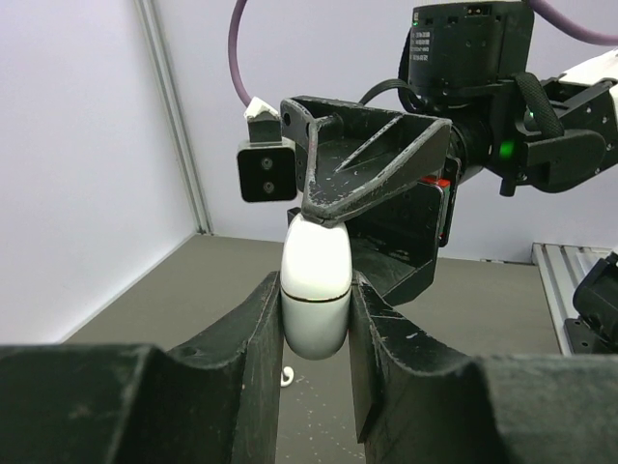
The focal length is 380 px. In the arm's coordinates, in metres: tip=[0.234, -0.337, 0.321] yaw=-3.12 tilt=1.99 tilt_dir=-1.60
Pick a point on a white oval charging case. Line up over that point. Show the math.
White oval charging case: at (315, 290)
Spot straight below the gripper: (316, 281)
Gap right in the image ≈ 0.002 m
Gap up in the image ≈ -0.033 m
Image right, in the arm's axes = (cos(yaw), sin(yaw)) = (cos(-3.12), sin(-3.12)) = (-1.000, -0.022)
Image up, in the arm's axes = (-sin(yaw), cos(yaw)) = (0.022, -1.000)
Move = gap right × image right + gap up × image up = 0.002 × (-1.000, -0.022) + (-0.033) × (0.022, -1.000) = (-0.003, 0.033) m
Target = tip + move = (0.234, -0.337) + (-0.003, 0.033) = (0.231, -0.304) m
Distance to move = √((-0.003)² + 0.033²) = 0.033 m
Lined up before the move (within 0.02 m)? 0.033 ≥ 0.02, so no
